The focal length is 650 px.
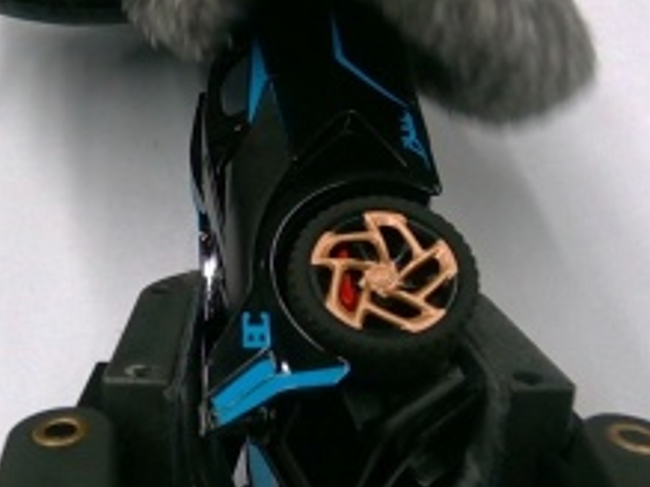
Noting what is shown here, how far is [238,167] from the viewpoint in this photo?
3.56 inches

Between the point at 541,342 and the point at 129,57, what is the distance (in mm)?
144

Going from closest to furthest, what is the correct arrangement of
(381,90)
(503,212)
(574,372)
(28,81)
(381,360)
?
1. (381,360)
2. (381,90)
3. (574,372)
4. (503,212)
5. (28,81)

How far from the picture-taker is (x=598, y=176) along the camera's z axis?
17.5 cm

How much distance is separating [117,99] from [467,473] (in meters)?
0.155

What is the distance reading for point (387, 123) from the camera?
0.088 metres

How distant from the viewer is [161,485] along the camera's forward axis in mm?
65

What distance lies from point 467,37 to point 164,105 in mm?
108

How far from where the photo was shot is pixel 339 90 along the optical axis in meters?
0.089

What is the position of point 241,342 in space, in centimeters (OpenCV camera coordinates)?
(-0.9, 1.1, 7.1)

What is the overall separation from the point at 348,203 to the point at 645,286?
10.7 cm

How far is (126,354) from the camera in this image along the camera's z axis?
0.234ft

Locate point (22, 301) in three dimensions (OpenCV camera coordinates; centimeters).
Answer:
(-7.3, 1.4, 14.7)

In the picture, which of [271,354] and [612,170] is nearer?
[271,354]

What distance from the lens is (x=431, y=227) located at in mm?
76

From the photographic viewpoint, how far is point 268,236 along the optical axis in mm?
79

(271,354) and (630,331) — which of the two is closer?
(271,354)

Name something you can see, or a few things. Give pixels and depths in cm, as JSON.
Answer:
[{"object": "car", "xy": [327, 218], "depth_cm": 7.5}]
